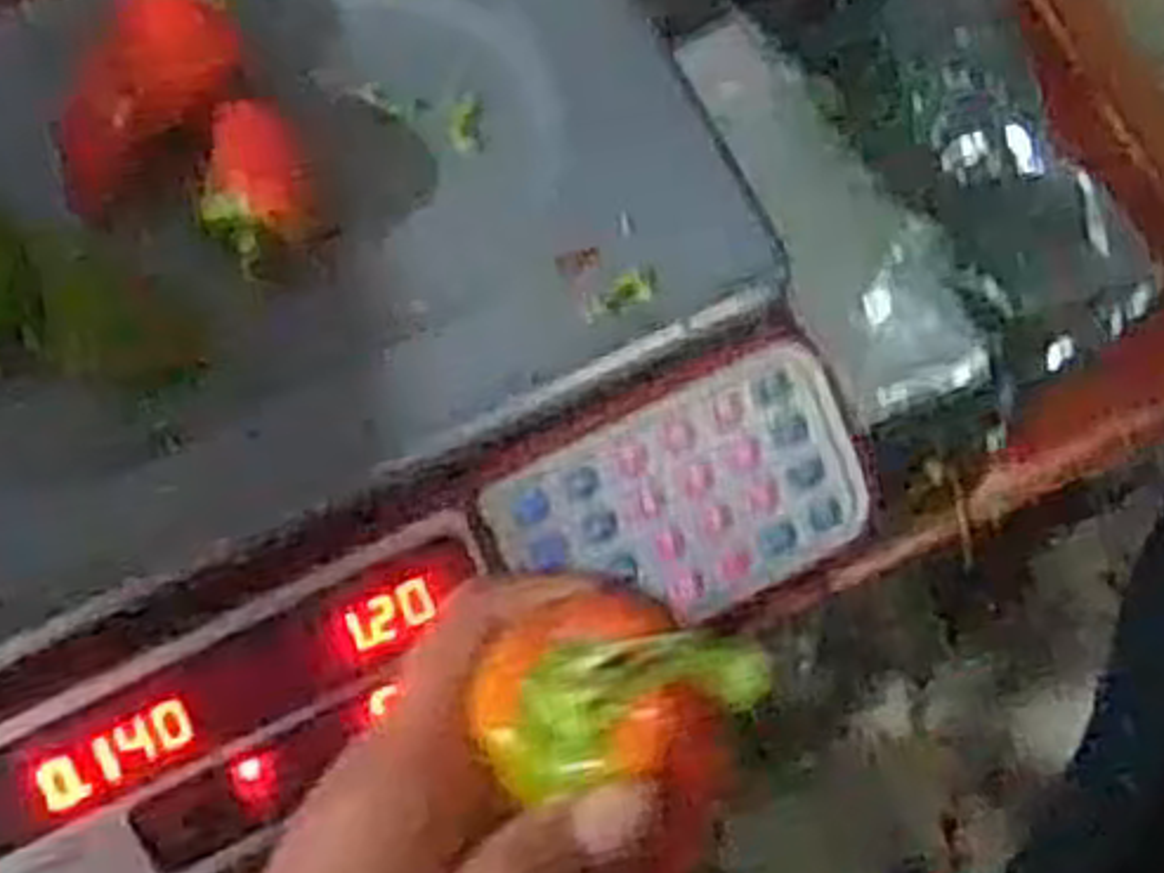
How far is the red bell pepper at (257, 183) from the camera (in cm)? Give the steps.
Edge pixels: (251, 98), (251, 270)
Actual size ≈ 5.8 cm
Size in pixels = 270 - 98 = 172 px
Focal length ≈ 1640 px
Distance from the camera = focal length * actual size / size in pixels = 1640 * 5.8 / 172 = 55.3 cm
